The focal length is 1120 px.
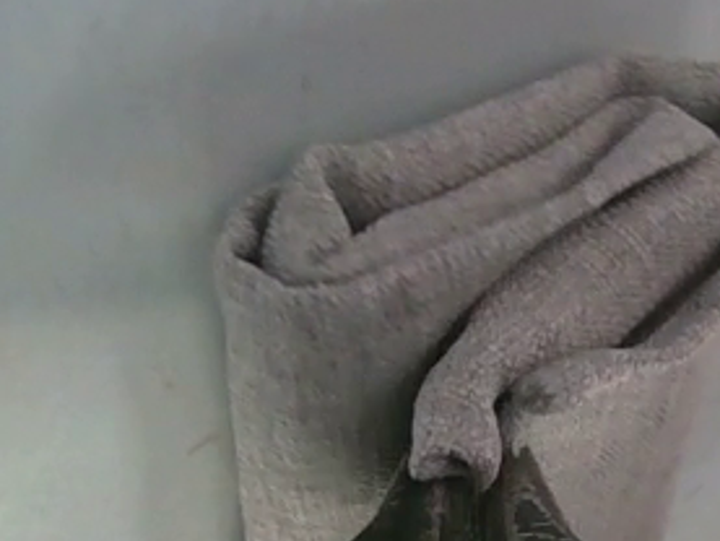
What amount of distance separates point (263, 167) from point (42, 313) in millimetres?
30

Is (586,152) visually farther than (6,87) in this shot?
Yes

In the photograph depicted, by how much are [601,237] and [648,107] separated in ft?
0.067

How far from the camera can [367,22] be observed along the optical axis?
0.131 meters

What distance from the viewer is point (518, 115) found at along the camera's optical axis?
14.7 centimetres

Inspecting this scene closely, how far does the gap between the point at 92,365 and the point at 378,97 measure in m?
0.047

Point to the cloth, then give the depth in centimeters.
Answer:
(531, 258), 14.8 centimeters

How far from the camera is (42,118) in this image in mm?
115

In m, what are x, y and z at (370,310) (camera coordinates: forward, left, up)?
(0.134, -0.002, -0.005)

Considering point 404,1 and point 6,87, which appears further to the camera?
point 404,1

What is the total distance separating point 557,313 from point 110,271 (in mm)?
57

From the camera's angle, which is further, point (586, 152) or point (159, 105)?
point (586, 152)

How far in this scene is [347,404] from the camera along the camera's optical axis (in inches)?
5.60

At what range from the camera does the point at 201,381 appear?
148mm

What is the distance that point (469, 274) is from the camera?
141 mm

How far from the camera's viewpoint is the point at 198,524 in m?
0.164

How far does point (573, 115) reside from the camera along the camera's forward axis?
0.498 ft

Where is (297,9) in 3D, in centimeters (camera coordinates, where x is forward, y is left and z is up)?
(12.5, 0.6, 2.8)
